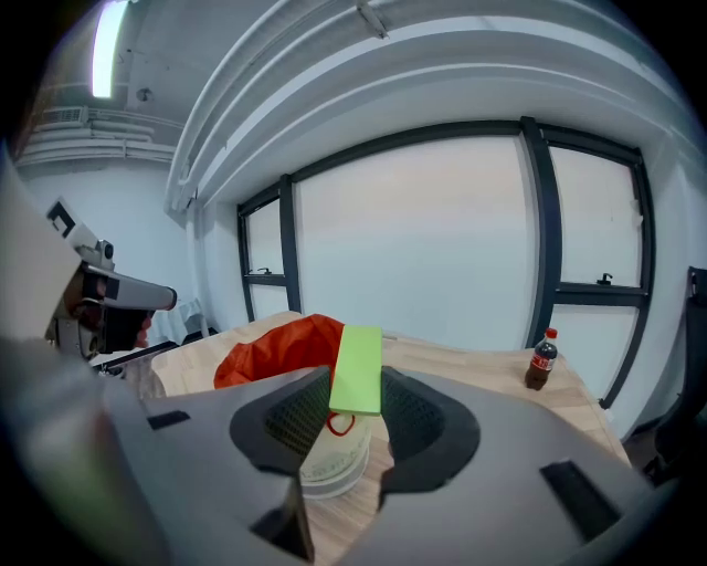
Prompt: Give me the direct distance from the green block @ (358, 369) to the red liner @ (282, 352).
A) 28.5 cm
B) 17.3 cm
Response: B)

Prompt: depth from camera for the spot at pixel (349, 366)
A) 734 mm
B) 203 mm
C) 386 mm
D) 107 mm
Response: D)

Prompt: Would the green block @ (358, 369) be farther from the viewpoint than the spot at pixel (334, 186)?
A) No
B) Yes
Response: A)

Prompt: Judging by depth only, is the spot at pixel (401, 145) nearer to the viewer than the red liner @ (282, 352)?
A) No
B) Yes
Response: A)

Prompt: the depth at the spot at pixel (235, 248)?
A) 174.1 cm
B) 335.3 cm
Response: A)

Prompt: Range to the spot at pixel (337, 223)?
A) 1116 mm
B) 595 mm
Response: A)

